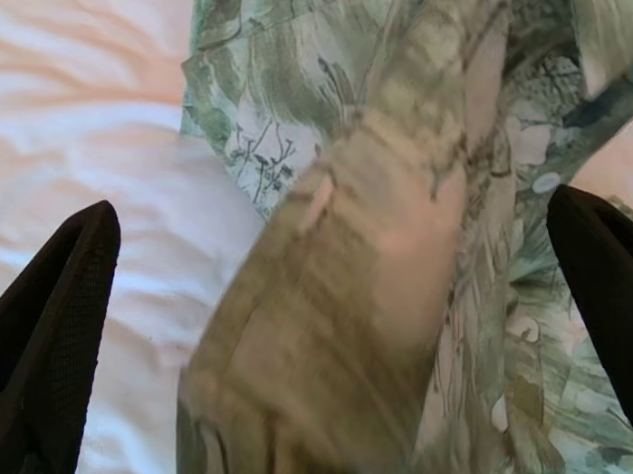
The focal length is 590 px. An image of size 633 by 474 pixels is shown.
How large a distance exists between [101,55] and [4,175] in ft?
0.340

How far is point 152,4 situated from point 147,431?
284 mm

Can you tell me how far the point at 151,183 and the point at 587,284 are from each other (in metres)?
0.282

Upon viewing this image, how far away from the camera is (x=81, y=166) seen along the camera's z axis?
35.1cm

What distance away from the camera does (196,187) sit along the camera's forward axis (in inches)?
14.25

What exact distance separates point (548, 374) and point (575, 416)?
0.031 meters

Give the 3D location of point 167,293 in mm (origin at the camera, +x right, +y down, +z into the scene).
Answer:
(-85, 32, 335)

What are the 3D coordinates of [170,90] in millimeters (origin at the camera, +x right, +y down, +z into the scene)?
(-96, -96, 384)

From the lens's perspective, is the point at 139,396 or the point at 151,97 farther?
the point at 151,97

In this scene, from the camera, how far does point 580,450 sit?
34.0 centimetres

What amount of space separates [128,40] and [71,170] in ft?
0.341

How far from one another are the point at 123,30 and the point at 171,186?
0.122 metres

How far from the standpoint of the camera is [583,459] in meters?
0.338

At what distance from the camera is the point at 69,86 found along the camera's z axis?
1.212ft

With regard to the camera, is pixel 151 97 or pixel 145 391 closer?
pixel 145 391

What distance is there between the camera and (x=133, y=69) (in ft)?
1.261

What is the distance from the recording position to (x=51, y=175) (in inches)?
13.60

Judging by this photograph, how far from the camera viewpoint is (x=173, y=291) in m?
0.336

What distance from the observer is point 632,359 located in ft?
0.366

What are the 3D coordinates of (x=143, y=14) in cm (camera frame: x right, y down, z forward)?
(-12.0, -15.4, 40.2)
